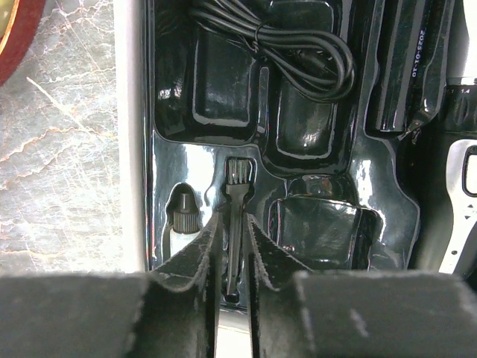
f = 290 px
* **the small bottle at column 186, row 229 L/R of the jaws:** Left.
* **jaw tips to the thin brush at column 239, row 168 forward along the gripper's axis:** 0.02 m.
